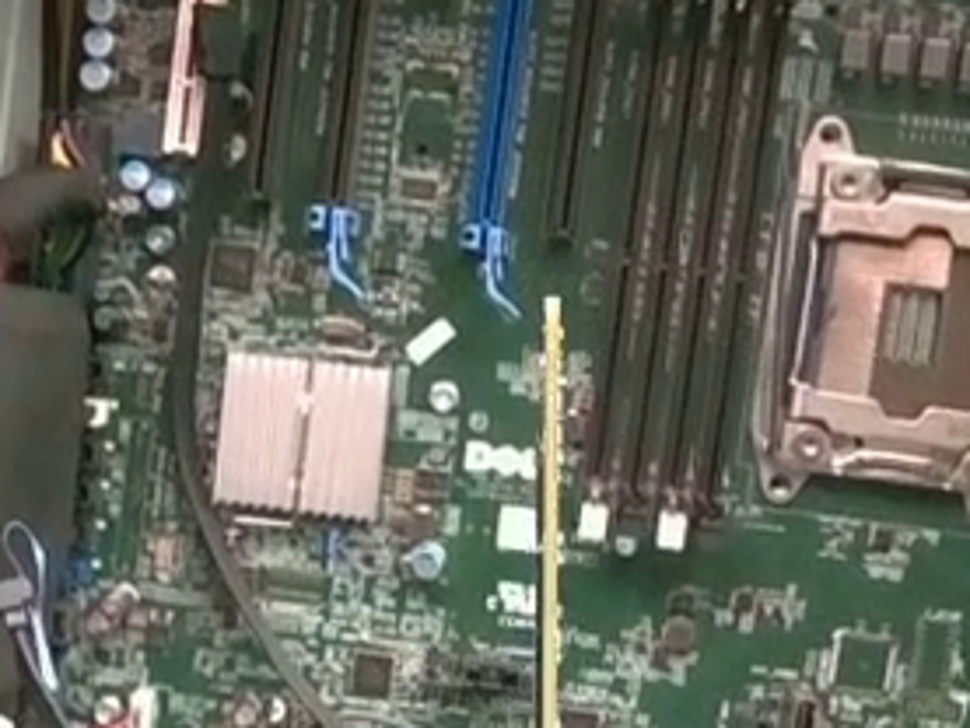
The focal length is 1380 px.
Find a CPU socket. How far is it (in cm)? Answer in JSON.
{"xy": [919, 274], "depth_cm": 36.4}
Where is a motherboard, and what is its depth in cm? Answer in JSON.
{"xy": [754, 54], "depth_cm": 36.2}
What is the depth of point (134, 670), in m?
0.385
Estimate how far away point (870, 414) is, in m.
0.364
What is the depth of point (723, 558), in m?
0.374
